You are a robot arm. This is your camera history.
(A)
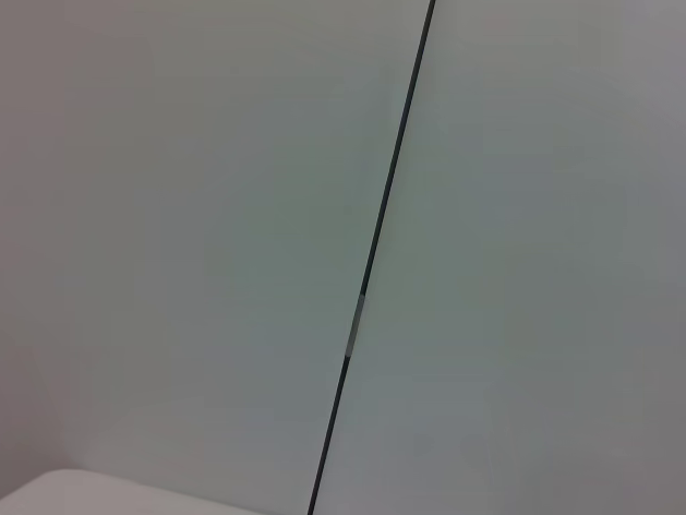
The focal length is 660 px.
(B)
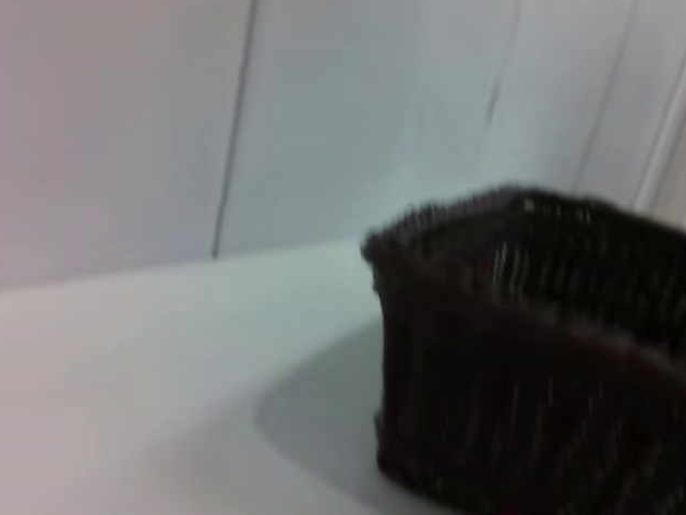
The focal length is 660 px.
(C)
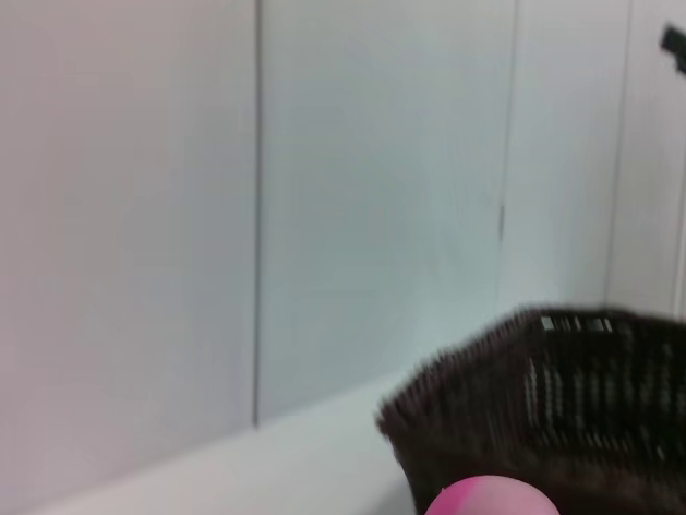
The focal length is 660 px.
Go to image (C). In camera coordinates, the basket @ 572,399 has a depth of 48 centimetres.
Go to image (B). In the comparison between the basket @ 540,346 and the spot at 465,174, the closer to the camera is the basket @ 540,346.
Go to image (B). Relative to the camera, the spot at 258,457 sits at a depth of 28 centimetres.
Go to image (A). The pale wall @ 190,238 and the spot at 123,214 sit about 5 centimetres from each other.
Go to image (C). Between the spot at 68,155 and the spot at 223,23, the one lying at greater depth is the spot at 223,23.
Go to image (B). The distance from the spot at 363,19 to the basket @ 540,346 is 37 centimetres.
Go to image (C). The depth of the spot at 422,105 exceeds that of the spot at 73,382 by 23 centimetres.
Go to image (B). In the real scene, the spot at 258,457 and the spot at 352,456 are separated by 4 centimetres, point to point.
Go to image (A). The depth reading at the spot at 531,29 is 47 centimetres.
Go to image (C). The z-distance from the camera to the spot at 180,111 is 42 centimetres.
